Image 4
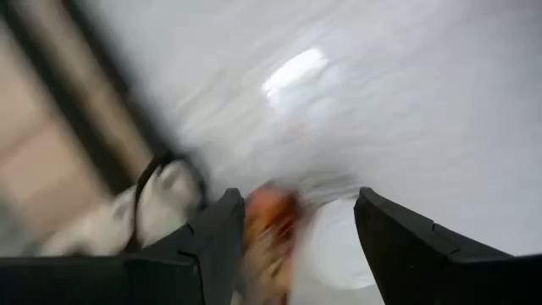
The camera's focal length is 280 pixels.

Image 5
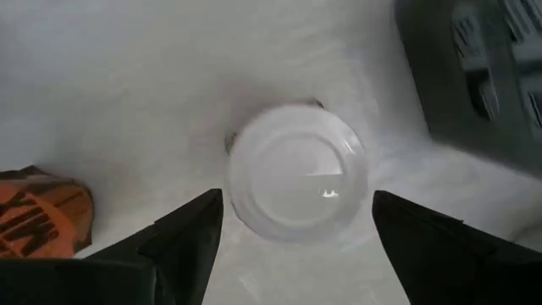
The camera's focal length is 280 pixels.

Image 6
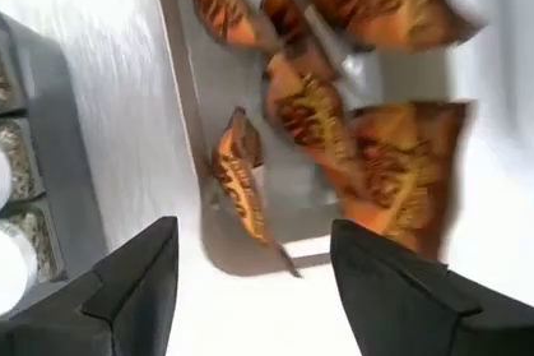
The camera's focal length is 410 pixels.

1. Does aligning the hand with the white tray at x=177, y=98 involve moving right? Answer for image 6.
nope
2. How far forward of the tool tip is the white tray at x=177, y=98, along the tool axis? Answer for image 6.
Looks like 18.4 centimeters.
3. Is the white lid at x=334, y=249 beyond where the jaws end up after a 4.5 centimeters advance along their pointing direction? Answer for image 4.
nope
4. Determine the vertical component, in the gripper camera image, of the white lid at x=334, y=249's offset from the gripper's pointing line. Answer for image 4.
3.7 centimeters down in the tool frame.
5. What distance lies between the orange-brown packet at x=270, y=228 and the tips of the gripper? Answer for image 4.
Close to 6.9 centimeters.
